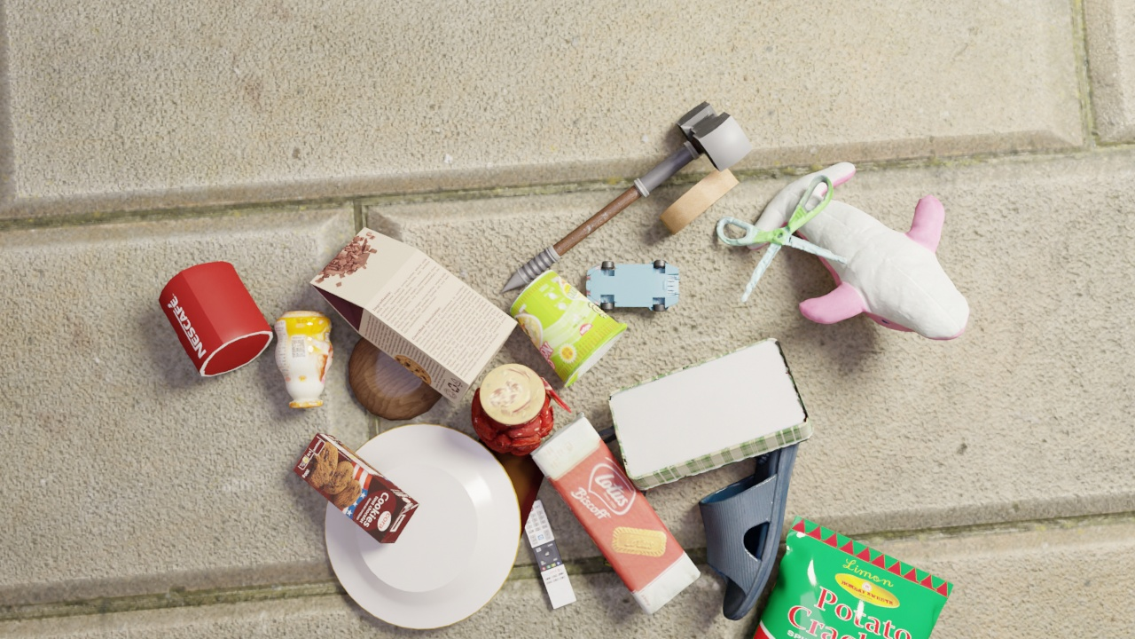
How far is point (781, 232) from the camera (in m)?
0.904
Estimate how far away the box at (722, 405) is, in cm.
89.7
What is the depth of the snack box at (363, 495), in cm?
90.6
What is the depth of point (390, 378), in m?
0.924
